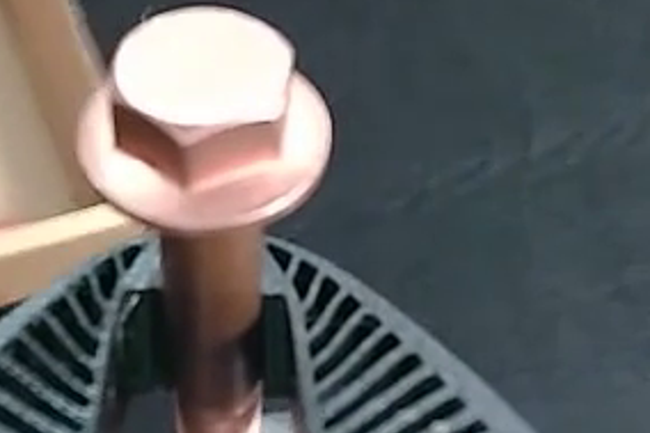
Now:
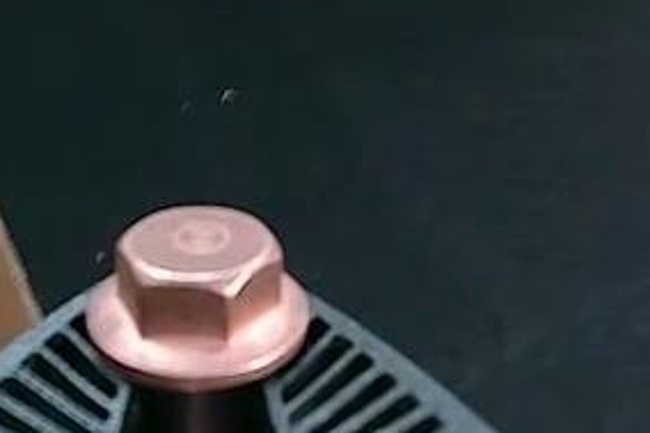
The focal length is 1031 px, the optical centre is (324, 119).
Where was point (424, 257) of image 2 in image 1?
[459, 51]
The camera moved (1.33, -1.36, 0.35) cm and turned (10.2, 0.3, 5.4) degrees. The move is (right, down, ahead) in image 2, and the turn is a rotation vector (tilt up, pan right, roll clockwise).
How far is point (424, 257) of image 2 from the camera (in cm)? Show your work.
In image 1: (459, 51)
Lens distortion: small
Corrected for the turn = (459, 51) rotated by (-10.2, -0.3, -5.4) degrees = (456, 223)
Parallax in y = 223 − 257 = -34 px
Pixels from centre = 223 − 119 = 104 px
Depth = (focal length × move down − pixels from centre × move ahead) ÷ parallax = (1031 × (-1.36) − 104 × 0.35) ÷ (-34) = (-1402.16 − 36.4) ÷ (-34) = -1438.56 ÷ (-34) = 42.3 cm
